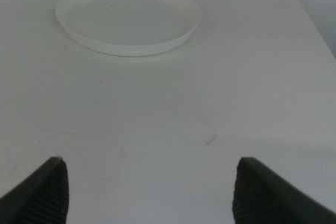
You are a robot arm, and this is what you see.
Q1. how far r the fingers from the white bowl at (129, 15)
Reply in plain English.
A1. Something like 0.370 m.

